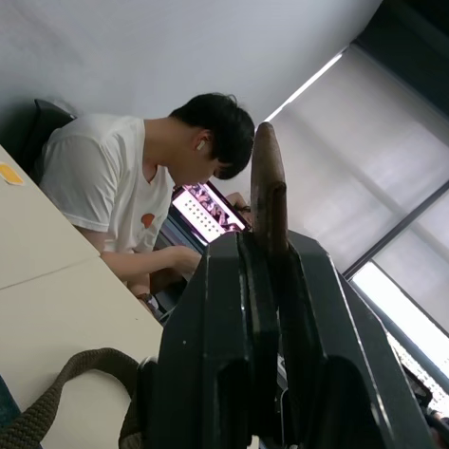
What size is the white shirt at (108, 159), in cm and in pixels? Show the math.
True size ~ 25.4 cm
Edge pixels: (103, 231), (112, 116)
Size in pixels = sqrt((112 - 103)**2 + (231 - 116)**2) = 115 px
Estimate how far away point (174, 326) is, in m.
0.063
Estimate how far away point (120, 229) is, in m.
0.903
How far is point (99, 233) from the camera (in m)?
0.778
